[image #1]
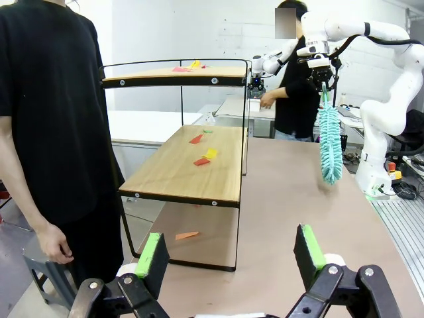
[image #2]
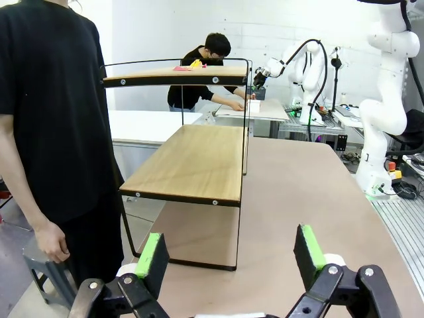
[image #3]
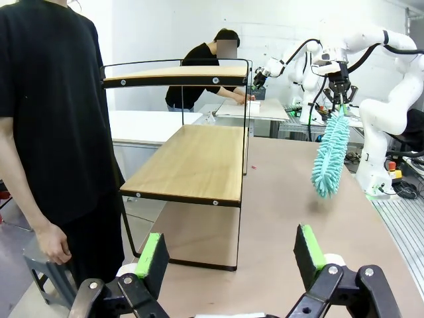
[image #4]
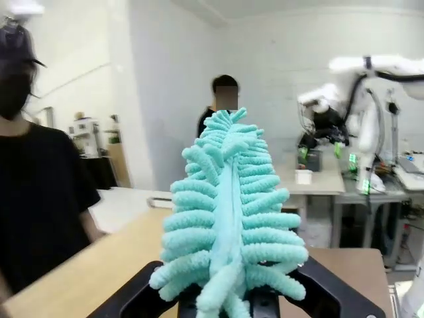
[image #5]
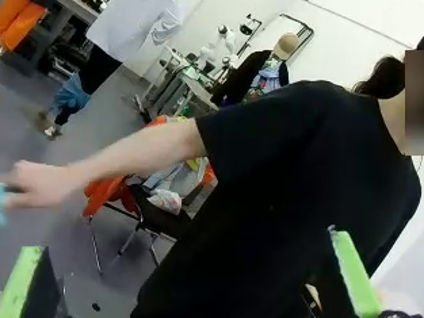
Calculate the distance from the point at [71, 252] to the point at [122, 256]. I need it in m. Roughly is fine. 0.4 m
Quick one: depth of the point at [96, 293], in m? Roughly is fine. 1.7 m
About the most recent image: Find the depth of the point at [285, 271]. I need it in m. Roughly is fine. 0.9 m
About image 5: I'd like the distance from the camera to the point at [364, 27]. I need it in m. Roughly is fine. 4.6 m
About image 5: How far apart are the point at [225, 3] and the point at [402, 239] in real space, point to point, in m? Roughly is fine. 4.7 m
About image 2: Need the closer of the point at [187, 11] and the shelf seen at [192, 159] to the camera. the shelf seen at [192, 159]
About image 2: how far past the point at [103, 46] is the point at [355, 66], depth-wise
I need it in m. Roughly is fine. 1.4 m
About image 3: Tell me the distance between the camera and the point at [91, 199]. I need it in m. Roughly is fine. 0.6 m
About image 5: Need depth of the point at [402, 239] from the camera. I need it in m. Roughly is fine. 2.1 m
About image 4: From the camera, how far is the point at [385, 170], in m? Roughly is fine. 1.7 m
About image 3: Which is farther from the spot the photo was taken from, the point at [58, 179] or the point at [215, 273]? the point at [58, 179]
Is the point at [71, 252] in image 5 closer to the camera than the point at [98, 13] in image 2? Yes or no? no
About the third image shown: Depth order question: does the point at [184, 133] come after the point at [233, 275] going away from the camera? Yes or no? yes
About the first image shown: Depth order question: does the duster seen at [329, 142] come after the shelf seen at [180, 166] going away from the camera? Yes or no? yes
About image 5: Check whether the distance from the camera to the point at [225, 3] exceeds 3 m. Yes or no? yes
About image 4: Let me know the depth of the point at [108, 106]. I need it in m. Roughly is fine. 3.3 m
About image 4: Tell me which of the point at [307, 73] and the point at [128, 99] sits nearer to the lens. the point at [128, 99]
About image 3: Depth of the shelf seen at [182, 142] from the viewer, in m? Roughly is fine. 0.6 m
